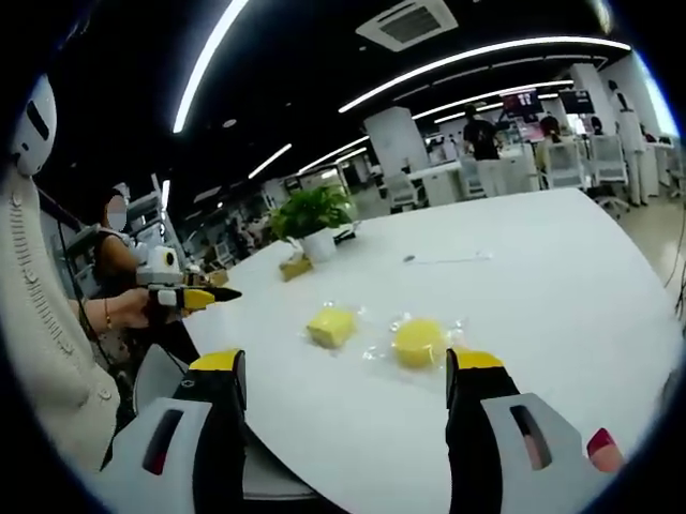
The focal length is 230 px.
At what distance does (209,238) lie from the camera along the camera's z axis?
16.378 feet

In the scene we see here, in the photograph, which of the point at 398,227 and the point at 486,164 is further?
the point at 486,164

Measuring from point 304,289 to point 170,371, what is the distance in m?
0.503

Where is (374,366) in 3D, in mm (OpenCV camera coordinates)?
(49, 183, 331)

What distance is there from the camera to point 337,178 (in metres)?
5.328

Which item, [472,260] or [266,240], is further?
[266,240]

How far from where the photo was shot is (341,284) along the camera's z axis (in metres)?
0.685

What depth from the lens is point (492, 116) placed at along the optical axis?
3.847 metres

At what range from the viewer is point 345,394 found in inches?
11.64

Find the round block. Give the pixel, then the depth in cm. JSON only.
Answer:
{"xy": [419, 341], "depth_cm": 29.9}

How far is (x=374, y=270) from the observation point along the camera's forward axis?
2.259 feet

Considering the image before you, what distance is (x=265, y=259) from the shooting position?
5.001 feet

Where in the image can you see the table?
[557, 278]

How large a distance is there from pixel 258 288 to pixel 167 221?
184.2 cm

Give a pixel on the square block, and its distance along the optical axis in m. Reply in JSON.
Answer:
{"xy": [331, 324], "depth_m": 0.422}

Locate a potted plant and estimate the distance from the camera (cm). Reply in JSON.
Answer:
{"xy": [311, 221], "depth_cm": 90.5}

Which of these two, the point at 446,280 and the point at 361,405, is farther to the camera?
the point at 446,280

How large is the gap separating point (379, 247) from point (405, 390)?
62.8 centimetres

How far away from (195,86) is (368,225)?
2.163m

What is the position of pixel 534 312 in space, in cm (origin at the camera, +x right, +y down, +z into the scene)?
(31.1, 9.7, 26.5)

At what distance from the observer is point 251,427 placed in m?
0.267
